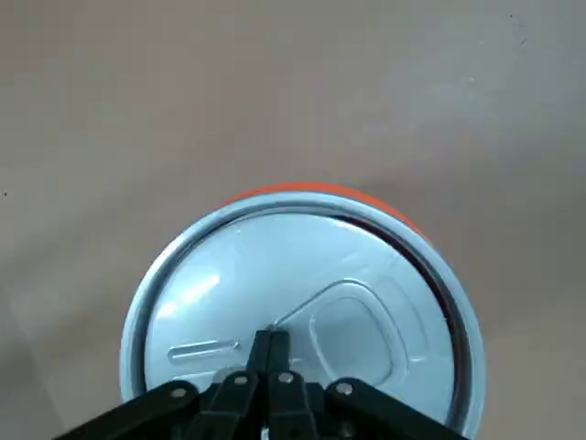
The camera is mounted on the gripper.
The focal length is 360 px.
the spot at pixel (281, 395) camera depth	99 mm.
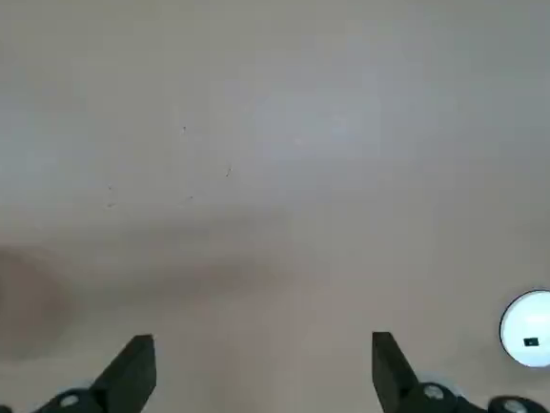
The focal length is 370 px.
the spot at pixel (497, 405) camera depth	88 mm.
